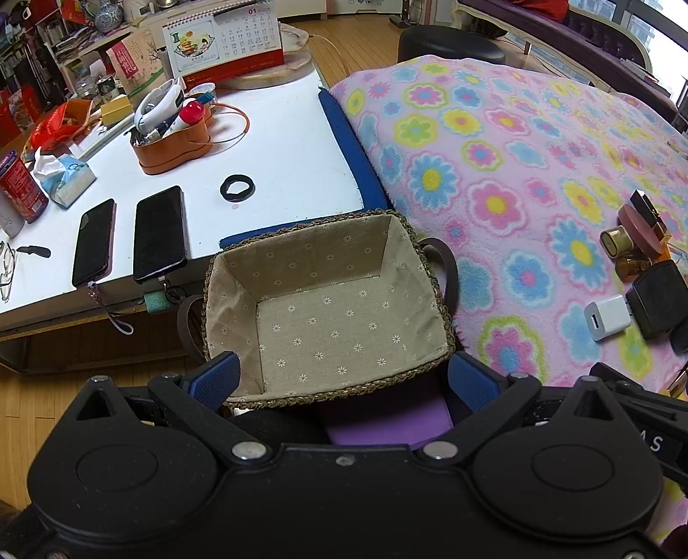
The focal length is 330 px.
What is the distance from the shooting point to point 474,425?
0.07 m

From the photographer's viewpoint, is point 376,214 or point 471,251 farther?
point 376,214

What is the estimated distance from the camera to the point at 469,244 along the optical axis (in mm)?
303

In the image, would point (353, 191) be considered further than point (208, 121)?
No

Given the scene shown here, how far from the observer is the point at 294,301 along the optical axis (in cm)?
41.5

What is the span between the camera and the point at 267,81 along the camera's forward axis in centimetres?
60.8

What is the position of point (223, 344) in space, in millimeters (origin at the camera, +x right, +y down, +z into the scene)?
(-128, 69, 325)

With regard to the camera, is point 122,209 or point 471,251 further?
point 122,209

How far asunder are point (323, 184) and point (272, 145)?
0.14 metres

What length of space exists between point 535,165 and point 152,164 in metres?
0.57

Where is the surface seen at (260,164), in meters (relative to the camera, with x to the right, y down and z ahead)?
(-0.129, -0.176, 0.468)

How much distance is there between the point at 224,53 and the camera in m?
0.53

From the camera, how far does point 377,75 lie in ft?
1.60

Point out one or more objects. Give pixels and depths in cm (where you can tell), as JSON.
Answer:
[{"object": "empty cloth-lined woven basket", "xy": [431, 283], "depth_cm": 31.7}, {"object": "black ring", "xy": [237, 188]}, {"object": "orange organizer", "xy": [174, 143], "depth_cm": 44.6}, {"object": "calendar", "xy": [226, 43], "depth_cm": 52.1}, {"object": "white table", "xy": [274, 139], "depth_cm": 50.4}]

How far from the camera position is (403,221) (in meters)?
0.35

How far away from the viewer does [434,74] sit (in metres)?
0.45

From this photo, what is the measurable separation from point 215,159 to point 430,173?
1.137 ft
